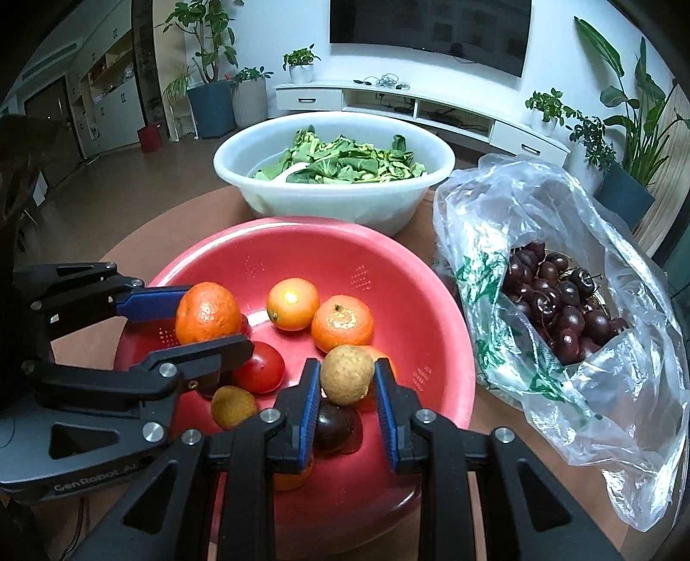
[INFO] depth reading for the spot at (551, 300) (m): 0.157
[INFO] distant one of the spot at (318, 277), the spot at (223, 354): spot at (318, 277)
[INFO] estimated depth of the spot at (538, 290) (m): 0.168
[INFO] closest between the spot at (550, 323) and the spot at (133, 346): spot at (133, 346)
